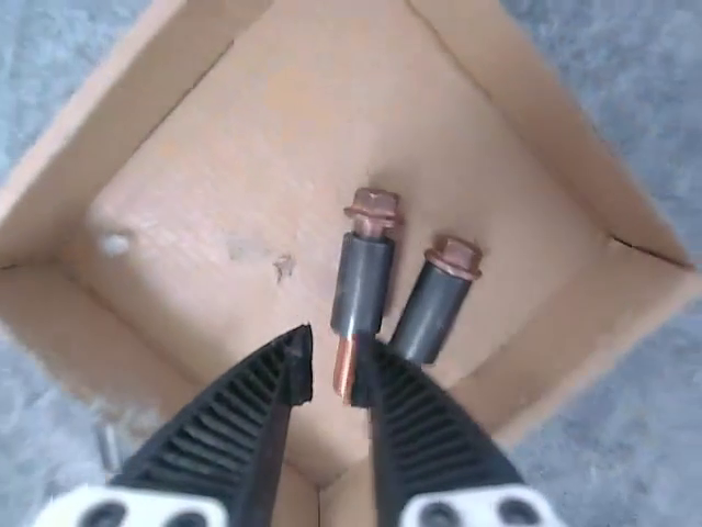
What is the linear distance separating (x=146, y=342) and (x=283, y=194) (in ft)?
0.24

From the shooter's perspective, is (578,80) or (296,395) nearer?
(296,395)

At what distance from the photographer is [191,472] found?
80 millimetres

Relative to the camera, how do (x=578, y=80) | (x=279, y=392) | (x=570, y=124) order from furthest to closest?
1. (x=578, y=80)
2. (x=570, y=124)
3. (x=279, y=392)

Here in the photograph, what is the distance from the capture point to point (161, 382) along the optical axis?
0.545 feet

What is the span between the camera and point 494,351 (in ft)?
0.59

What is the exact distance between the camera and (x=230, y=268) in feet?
0.58

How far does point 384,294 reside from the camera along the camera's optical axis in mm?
165

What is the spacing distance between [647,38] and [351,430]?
16.9 centimetres

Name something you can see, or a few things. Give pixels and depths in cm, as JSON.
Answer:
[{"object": "black cylindrical sleeve", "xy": [365, 270], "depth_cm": 16.1}, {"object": "shallow brown cardboard box", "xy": [165, 105], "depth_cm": 16.4}]

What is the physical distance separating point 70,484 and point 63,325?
8.1cm

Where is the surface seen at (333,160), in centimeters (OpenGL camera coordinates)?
(-0.9, 3.5, -16.9)

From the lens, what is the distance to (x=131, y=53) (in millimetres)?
131

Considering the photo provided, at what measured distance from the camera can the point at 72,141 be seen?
0.451 feet

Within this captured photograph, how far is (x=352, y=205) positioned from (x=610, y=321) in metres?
0.09

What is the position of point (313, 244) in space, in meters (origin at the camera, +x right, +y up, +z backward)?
(-0.017, 0.007, -0.175)

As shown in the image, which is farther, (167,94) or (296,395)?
(167,94)

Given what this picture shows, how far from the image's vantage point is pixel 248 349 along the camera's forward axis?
18.3cm
